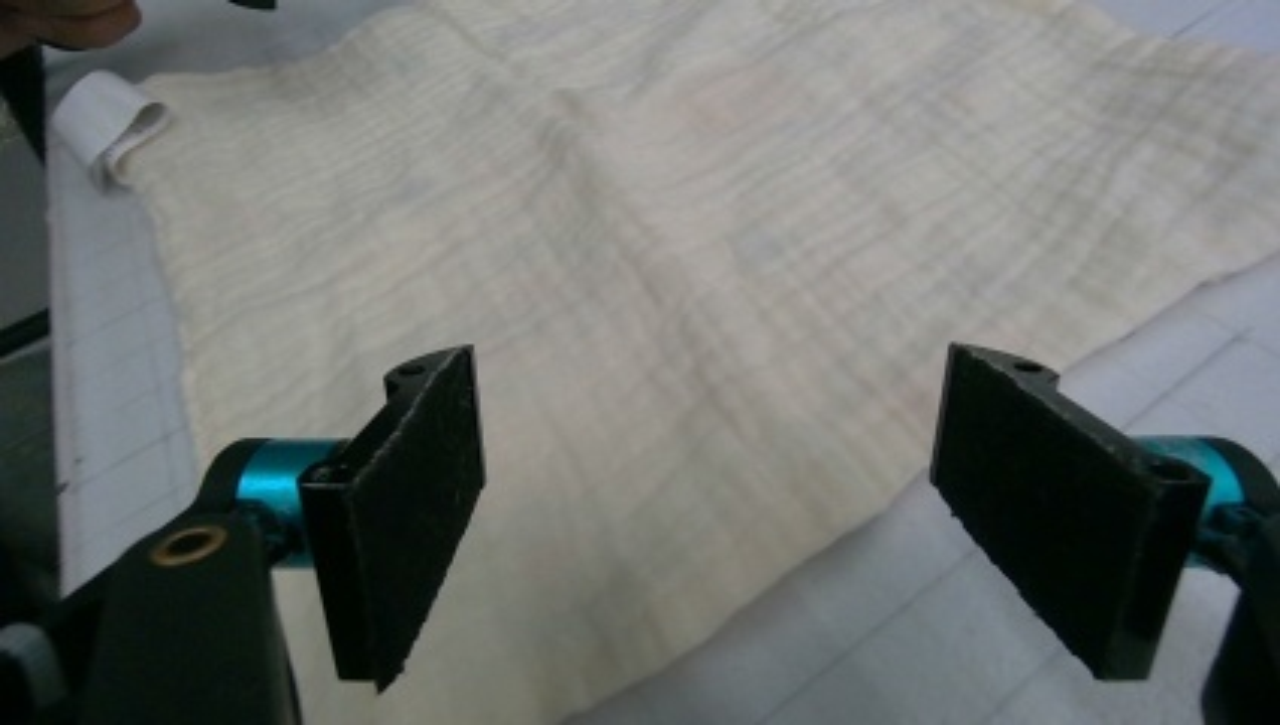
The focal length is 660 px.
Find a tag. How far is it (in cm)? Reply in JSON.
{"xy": [116, 116], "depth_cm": 25.5}
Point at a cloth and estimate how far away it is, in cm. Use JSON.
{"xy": [710, 194], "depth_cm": 18.9}
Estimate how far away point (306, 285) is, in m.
0.196
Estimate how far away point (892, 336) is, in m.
0.150
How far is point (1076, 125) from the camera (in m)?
0.182
